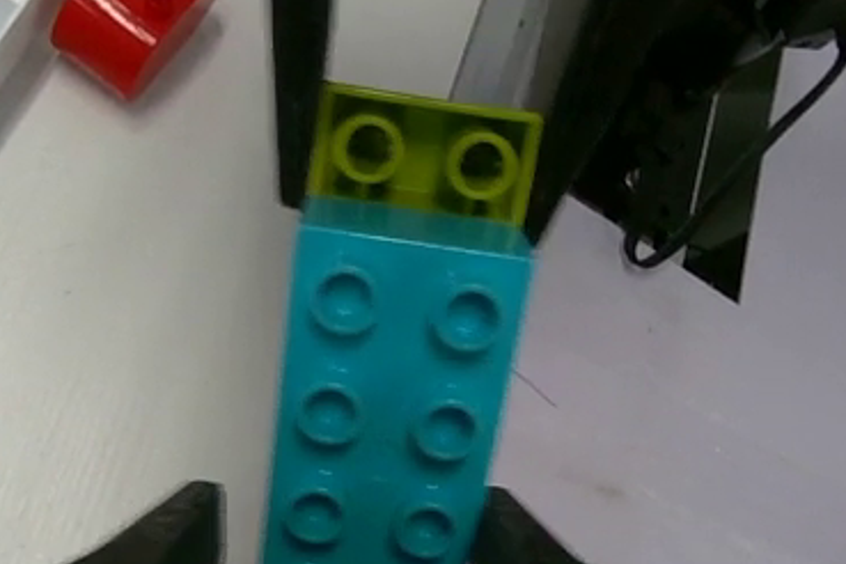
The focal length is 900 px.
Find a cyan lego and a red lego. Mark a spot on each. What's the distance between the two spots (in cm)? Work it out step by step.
Cyan lego: pixel (404, 299), depth ≈ 12.0 cm
Red lego: pixel (141, 1), depth ≈ 30.1 cm
Offset in the image plane ≈ 14.7 cm
Depth offset = 30.1 - 12.0 = 18.1 cm
Straight-line distance = √(offset in the image plane² + depth offset²) = √(14.7² + 18.1²) = 23.3 cm
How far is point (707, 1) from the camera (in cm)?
38.3
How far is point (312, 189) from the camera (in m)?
0.131
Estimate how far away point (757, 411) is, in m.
0.431
